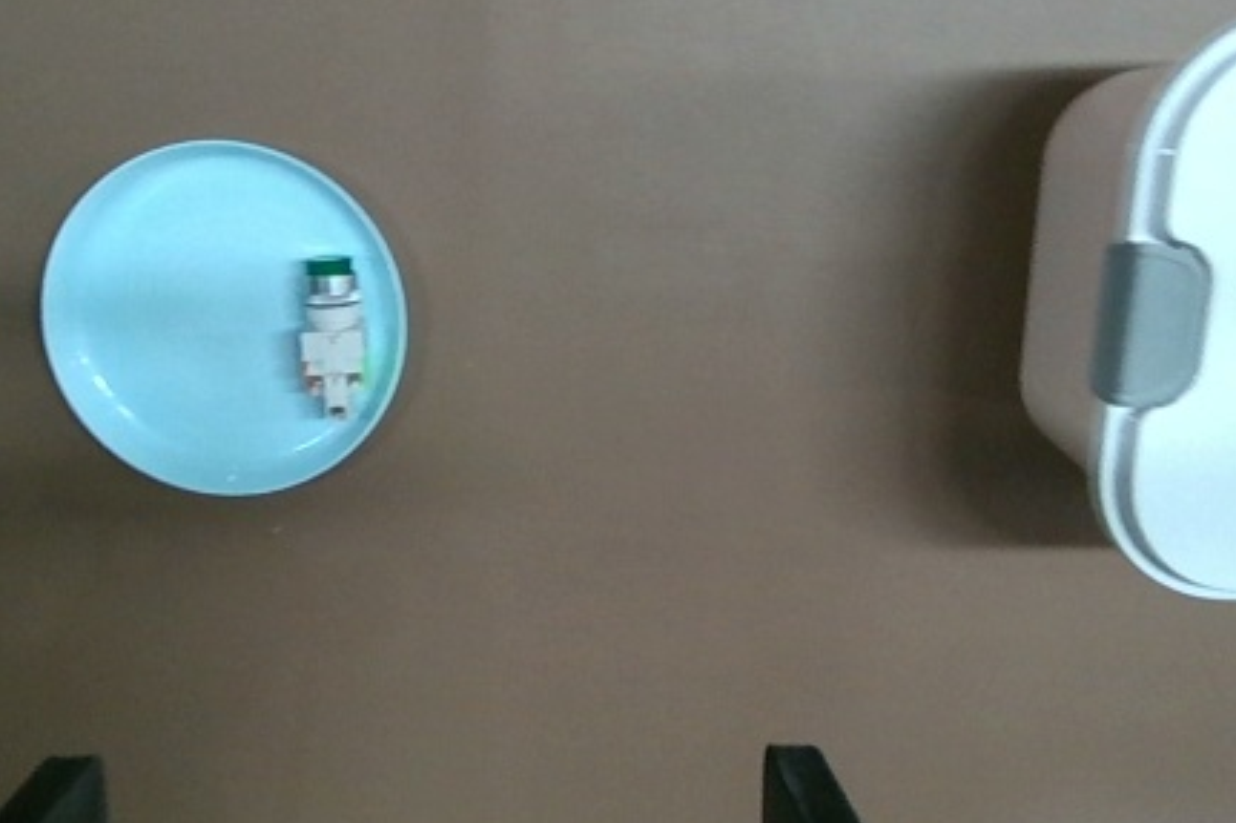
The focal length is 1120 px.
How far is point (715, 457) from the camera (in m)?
0.603
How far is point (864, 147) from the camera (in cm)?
56.4
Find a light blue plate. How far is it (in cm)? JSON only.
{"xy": [173, 273], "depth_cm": 57.5}
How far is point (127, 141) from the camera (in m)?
0.561
